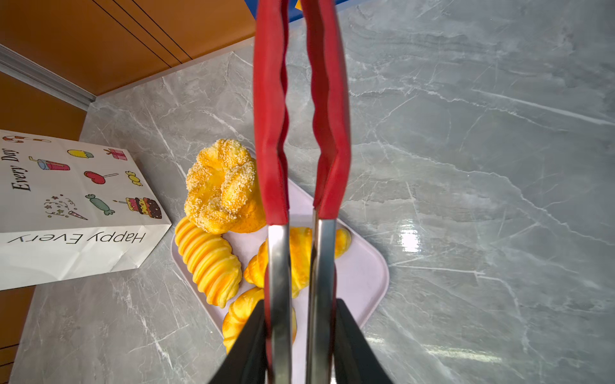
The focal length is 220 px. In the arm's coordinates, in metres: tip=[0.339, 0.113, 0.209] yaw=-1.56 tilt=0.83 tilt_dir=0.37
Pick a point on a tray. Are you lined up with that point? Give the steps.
Tray: at (362, 264)
Going straight down, the gripper lands at: (302, 310)
Offset right in the image ≈ 0.006 m
Offset up in the image ≈ 0.014 m
Image right, in the arm's axes = (cos(yaw), sin(yaw)) = (cos(-1.56), sin(-1.56)) = (0.011, -1.000)
Image up, in the arm's axes = (-sin(yaw), cos(yaw)) = (1.000, 0.011)
Move = offset right × image right + offset up × image up = 0.006 × (0.011, -1.000) + 0.014 × (1.000, 0.011) = (0.014, -0.006) m
Target = tip + move = (0.339, 0.113) + (0.014, -0.006) = (0.353, 0.107) m
Distance to move = √(0.014² + (-0.006)²) = 0.015 m
Lined up (within 0.02 m)? 0.015 < 0.02, so yes
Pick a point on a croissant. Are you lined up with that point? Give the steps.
Croissant: at (214, 267)
Going straight down, the gripper lands at: (302, 310)
Offset right in the image ≈ -0.188 m
Offset up in the image ≈ 0.008 m
Image right, in the arm's axes = (cos(yaw), sin(yaw)) = (cos(-1.56), sin(-1.56)) = (0.011, -1.000)
Image up, in the arm's axes = (-sin(yaw), cos(yaw)) = (1.000, 0.011)
Move = offset right × image right + offset up × image up = -0.188 × (0.011, -1.000) + 0.008 × (1.000, 0.011) = (0.006, 0.188) m
Target = tip + move = (0.339, 0.113) + (0.006, 0.188) = (0.345, 0.301) m
Distance to move = √(0.006² + 0.188²) = 0.188 m
Lined up (within 0.02 m)? 0.188 ≥ 0.02, so no
